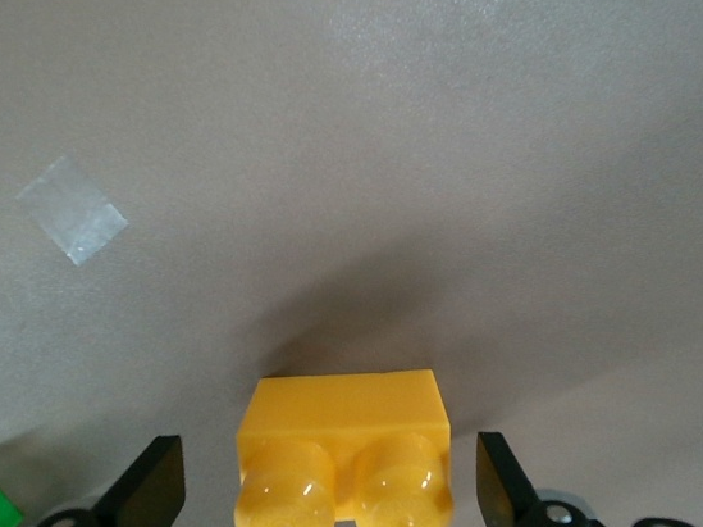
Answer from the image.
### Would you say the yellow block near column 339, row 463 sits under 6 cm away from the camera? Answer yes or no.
No.

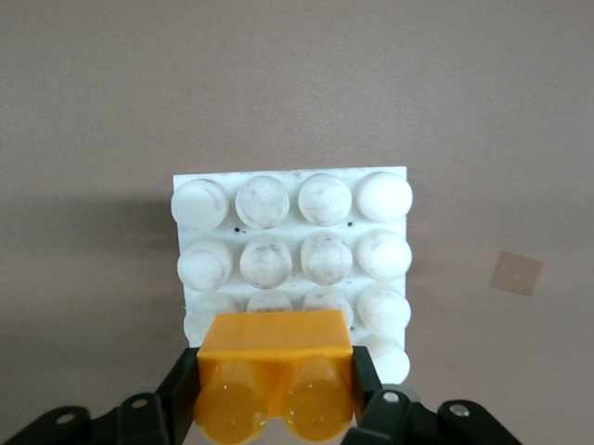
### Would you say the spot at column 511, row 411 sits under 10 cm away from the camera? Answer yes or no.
No.

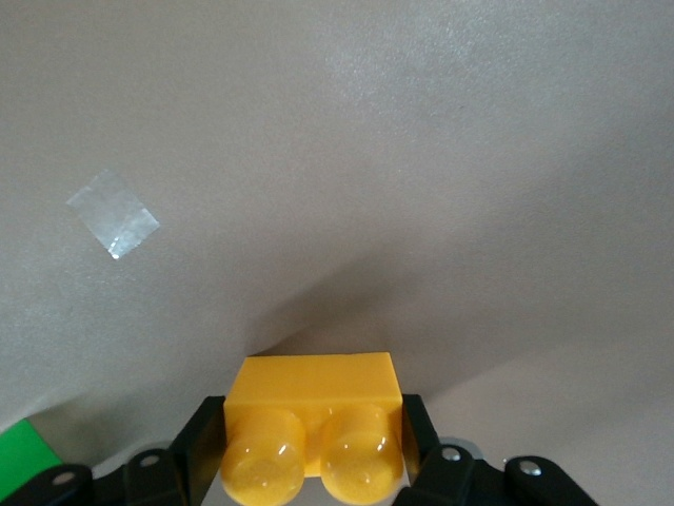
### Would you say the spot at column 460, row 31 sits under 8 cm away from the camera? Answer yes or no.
No.

